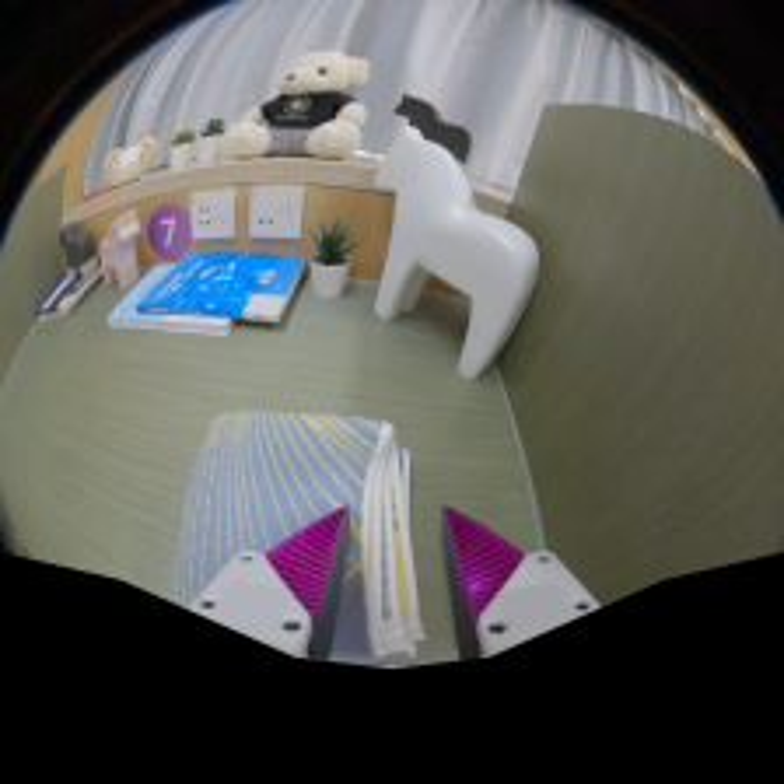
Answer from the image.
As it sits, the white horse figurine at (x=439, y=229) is 0.242 m tall.
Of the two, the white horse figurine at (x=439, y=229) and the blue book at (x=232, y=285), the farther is the blue book.
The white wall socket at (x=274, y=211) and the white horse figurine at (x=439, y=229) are 0.268 m apart.
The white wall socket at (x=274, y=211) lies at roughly 0.388 m from the camera.
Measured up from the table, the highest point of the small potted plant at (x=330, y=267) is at 0.102 m.
